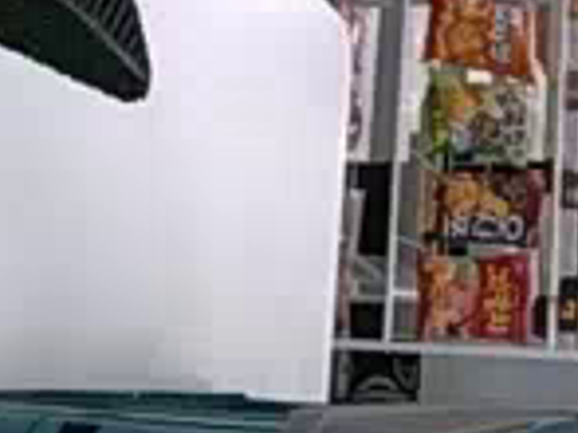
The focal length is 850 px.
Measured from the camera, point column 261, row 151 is 0.647 meters away.
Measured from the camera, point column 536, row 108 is 1.592 meters away.
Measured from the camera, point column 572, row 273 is 1.406 meters away.
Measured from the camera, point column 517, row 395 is 2.209 meters away.
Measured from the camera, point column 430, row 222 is 1.546 meters away.
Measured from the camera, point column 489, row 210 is 1.533 meters away.
